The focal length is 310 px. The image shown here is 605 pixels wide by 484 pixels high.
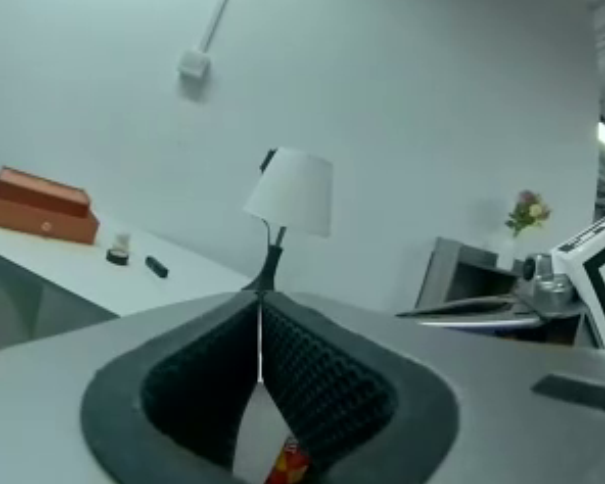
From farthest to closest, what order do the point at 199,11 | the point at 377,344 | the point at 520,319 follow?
the point at 199,11 → the point at 520,319 → the point at 377,344

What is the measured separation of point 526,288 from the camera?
0.766ft

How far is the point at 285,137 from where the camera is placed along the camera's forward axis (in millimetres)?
989

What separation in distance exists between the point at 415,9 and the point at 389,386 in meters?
1.432

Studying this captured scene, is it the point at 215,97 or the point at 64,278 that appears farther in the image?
the point at 215,97

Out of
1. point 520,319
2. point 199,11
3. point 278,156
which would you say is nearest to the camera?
point 520,319

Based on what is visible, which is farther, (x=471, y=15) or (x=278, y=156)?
(x=471, y=15)

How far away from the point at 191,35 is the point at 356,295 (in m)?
1.095

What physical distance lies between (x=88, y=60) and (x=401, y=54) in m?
1.198

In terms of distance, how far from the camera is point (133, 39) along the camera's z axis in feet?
2.681

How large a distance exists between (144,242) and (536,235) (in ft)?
5.144

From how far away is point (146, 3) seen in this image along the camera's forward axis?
797mm

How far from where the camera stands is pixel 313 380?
91 millimetres

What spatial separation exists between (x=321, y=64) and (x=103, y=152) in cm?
83.6

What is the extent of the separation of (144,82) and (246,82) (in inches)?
14.26

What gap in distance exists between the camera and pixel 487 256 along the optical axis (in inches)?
45.32

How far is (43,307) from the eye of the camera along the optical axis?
0.440 m

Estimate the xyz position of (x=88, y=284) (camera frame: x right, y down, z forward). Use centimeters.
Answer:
(-35.9, 9.5, 47.5)

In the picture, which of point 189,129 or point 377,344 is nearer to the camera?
point 377,344

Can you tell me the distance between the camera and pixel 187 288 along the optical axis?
65.8 cm

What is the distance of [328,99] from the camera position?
99.9cm

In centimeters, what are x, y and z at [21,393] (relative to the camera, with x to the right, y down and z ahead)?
(-5.7, 3.8, 5.2)

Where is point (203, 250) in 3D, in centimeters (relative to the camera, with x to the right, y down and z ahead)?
(-31.8, 3.6, 99.1)
